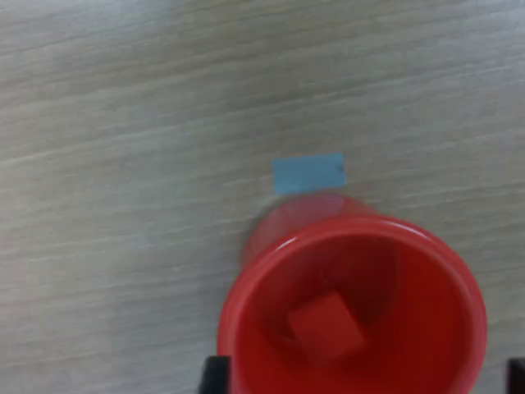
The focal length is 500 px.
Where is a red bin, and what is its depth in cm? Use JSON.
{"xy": [349, 300], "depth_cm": 24.6}
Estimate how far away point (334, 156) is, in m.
0.23
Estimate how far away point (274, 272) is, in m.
0.24
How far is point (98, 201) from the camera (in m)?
0.23
